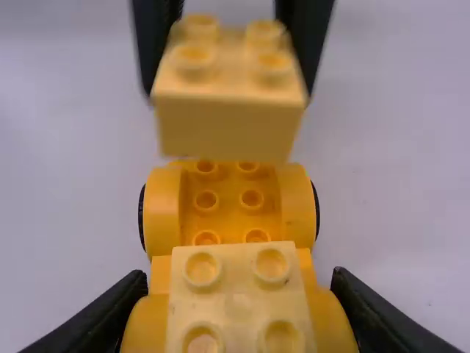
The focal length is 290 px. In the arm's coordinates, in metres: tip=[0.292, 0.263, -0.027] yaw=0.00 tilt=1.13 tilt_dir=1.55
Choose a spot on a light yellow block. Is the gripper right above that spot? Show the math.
Light yellow block: pixel (236, 295)
Going straight down, the gripper lands at: (238, 285)
Gap right in the image ≈ -0.002 m
Gap up in the image ≈ -0.012 m
Image right, in the arm's axes = (cos(yaw), sin(yaw)) = (cos(0.00), sin(0.00)) = (1.000, 0.000)
Image up, in the arm's axes = (-sin(yaw), cos(yaw)) = (0.000, 1.000)
Move = gap right · image right + gap up · image up = -0.002 · (1.000, 0.000) + (-0.012) · (0.000, 1.000) = (-0.002, -0.012) m
Target = tip + move = (0.292, 0.263) + (-0.002, -0.012) = (0.290, 0.251) m
Distance to move = √((-0.002)² + (-0.012)²) = 0.012 m
Lined up (within 0.02 m)? 0.012 < 0.02, so yes
